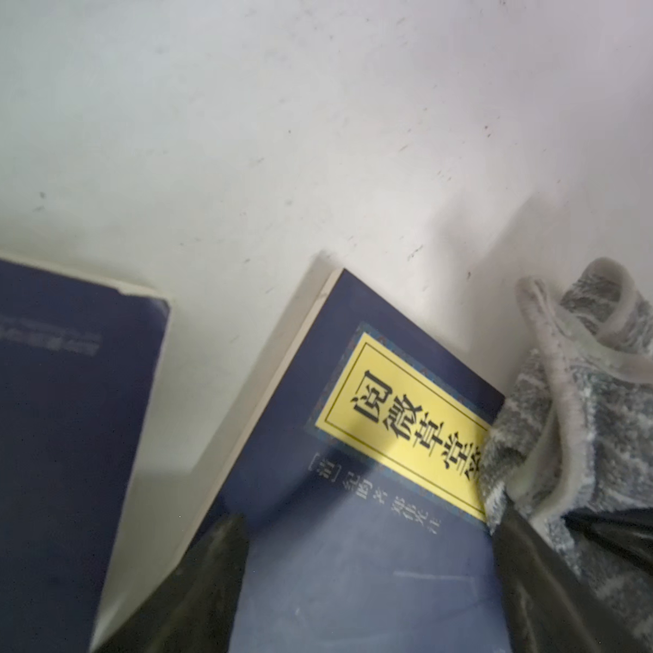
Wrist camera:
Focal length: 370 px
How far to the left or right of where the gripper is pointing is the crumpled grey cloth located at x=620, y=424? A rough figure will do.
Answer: right by 9 centimetres
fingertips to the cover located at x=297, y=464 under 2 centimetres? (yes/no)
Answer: no
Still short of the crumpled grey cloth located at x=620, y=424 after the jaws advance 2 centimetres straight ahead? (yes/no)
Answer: yes
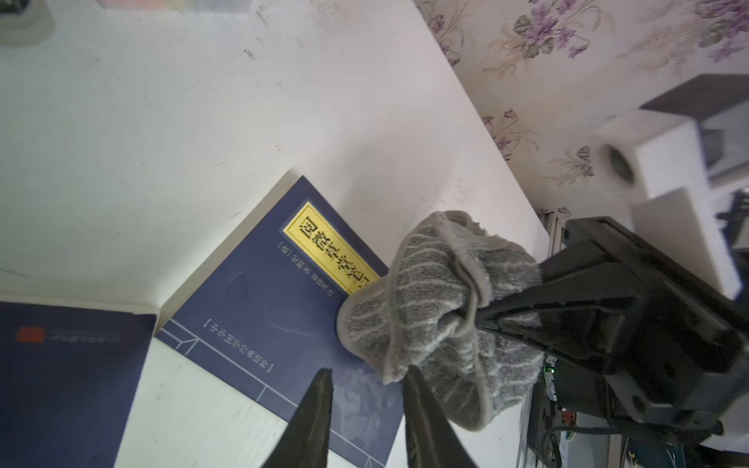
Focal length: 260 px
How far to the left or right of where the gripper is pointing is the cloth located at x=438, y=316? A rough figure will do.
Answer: right by 4 centimetres
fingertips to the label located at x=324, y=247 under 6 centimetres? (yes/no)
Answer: no
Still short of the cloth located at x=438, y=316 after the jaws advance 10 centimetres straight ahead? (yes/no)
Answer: no
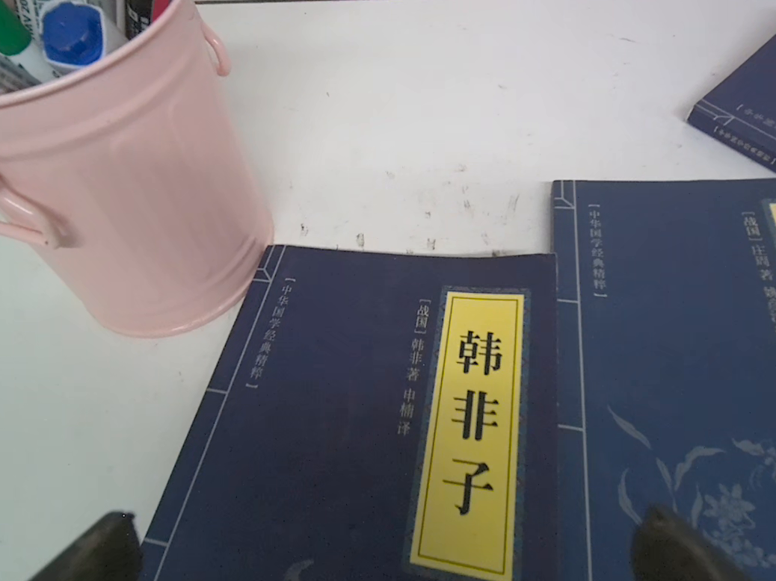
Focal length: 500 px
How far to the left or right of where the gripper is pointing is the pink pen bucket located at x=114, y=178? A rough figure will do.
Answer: left by 9 centimetres
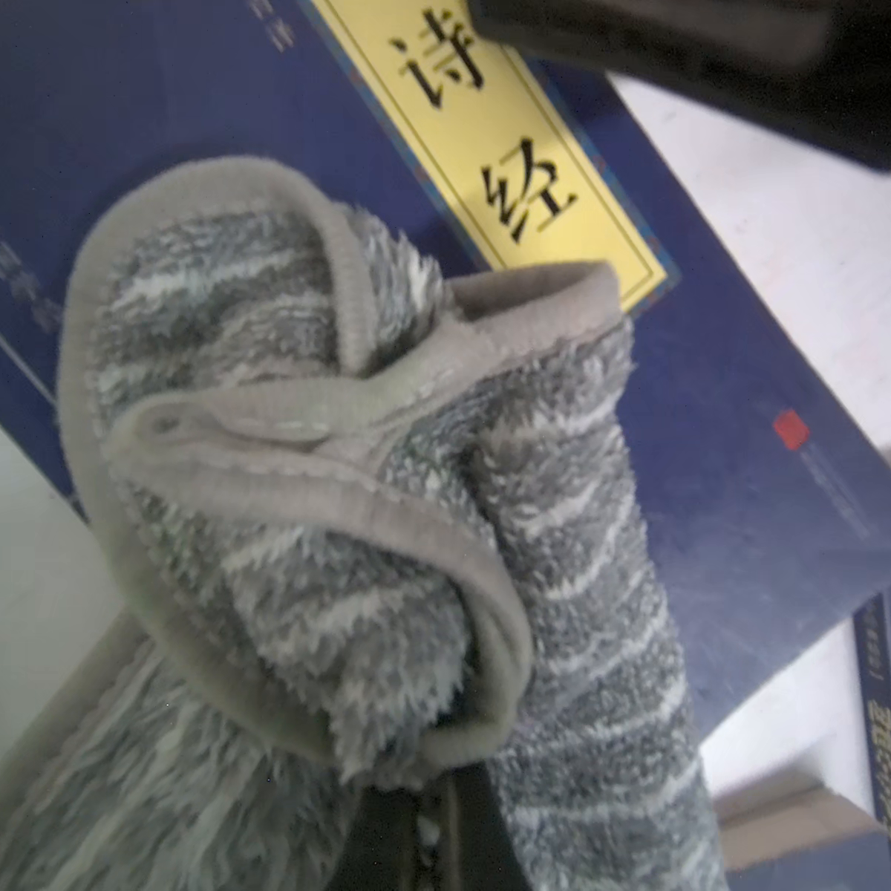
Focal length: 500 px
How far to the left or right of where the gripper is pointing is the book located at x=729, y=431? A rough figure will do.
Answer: right by 6 centimetres
